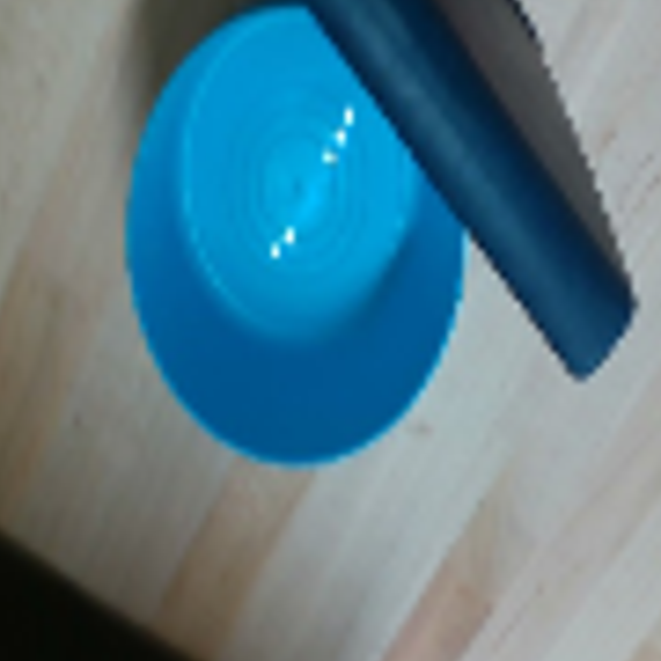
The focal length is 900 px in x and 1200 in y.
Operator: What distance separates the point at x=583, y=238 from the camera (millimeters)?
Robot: 203 mm
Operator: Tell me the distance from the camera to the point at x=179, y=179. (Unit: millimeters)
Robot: 385 mm
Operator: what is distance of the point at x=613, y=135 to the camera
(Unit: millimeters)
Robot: 374 mm
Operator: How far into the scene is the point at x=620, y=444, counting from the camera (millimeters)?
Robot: 411 mm
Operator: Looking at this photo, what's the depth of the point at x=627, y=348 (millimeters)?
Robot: 398 mm
